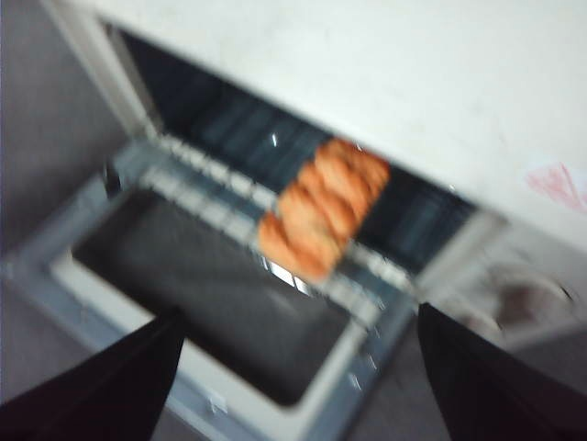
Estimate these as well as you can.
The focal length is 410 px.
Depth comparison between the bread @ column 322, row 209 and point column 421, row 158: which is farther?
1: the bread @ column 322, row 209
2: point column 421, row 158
1
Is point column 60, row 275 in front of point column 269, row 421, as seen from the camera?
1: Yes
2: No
2
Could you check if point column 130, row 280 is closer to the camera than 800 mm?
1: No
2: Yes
2
